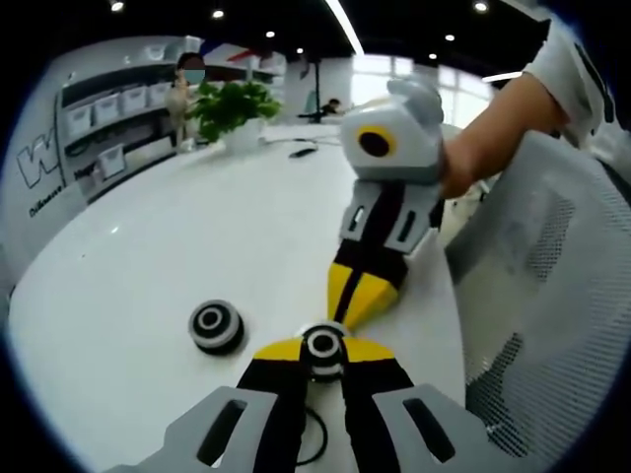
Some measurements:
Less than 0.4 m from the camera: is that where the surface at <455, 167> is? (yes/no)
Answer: Yes.
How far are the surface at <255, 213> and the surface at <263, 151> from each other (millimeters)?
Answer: 508 mm
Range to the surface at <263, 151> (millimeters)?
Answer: Maybe 702 mm.
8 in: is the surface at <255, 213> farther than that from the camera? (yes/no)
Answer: Yes.
